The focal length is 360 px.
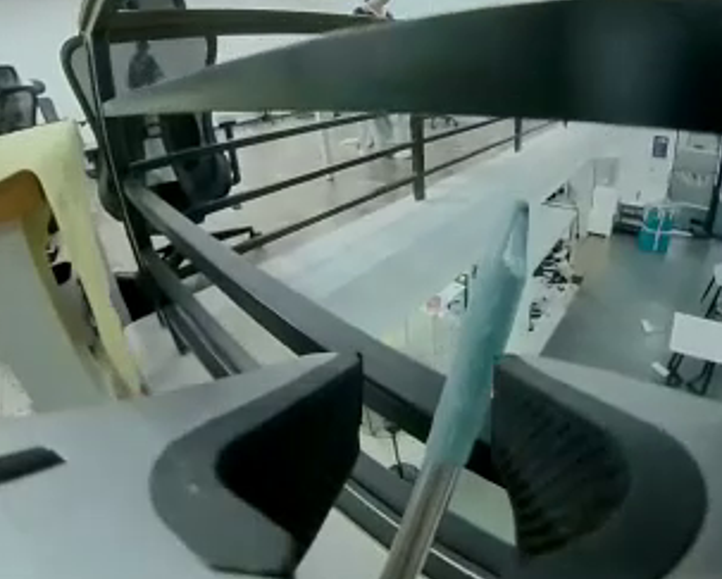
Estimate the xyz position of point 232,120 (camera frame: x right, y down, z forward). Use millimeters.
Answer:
(-593, -707, 1445)

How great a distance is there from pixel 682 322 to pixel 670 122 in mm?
4663

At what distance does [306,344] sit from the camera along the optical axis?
0.262m

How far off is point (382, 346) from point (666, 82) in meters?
0.217

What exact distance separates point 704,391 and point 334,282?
14.186ft

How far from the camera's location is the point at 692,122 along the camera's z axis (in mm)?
46

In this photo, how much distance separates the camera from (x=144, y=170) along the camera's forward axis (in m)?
0.917

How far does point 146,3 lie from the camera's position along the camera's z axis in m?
0.792

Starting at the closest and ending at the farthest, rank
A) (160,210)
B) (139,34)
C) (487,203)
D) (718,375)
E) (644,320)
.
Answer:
(160,210) < (139,34) < (487,203) < (718,375) < (644,320)

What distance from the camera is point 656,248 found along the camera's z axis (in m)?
4.760

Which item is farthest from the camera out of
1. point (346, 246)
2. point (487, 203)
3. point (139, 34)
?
point (487, 203)

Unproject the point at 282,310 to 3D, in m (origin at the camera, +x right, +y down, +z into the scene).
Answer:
(-0.060, 0.017, 0.286)

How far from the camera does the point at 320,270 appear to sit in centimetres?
131.7

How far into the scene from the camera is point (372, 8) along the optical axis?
8.007 feet

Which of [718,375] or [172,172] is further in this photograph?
[718,375]

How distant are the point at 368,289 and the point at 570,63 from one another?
1.254 meters

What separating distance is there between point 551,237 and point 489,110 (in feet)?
12.103

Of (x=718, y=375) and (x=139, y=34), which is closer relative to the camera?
(x=139, y=34)

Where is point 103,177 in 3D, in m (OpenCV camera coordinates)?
(-0.920, -0.331, 1.125)

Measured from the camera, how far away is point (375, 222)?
1.607m

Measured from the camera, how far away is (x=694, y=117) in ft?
0.149

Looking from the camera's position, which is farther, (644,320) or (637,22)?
(644,320)

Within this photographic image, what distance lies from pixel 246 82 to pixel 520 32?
14.4cm
